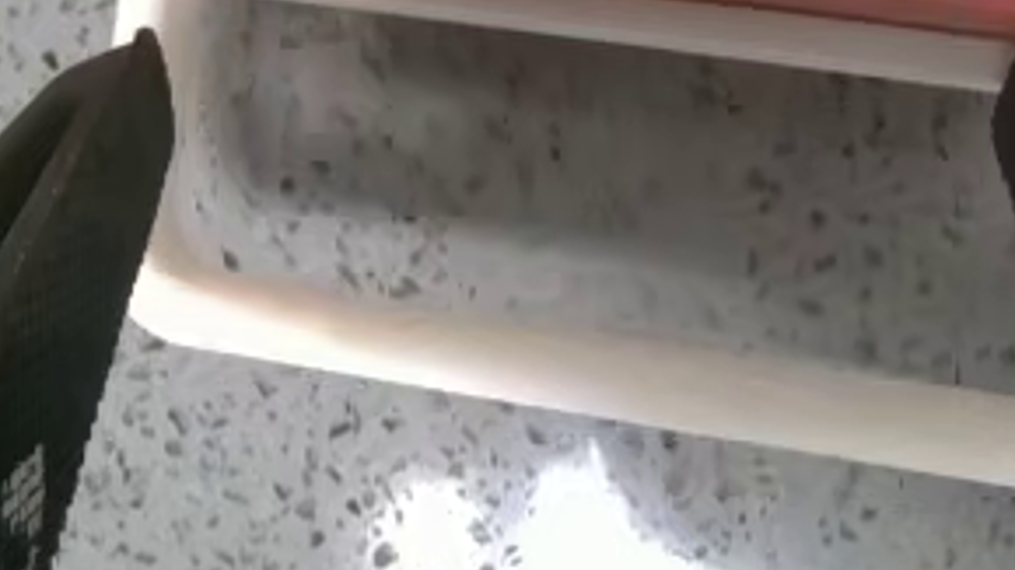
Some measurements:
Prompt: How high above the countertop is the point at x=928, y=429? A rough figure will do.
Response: 34 millimeters

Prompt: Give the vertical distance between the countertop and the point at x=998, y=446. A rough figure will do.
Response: 35 millimeters

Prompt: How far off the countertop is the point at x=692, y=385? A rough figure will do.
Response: 32 millimeters

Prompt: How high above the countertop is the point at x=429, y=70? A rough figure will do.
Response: 0 millimeters

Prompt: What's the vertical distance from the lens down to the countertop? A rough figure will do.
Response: 187 millimeters

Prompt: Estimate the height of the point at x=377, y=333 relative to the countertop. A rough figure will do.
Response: 31 millimeters

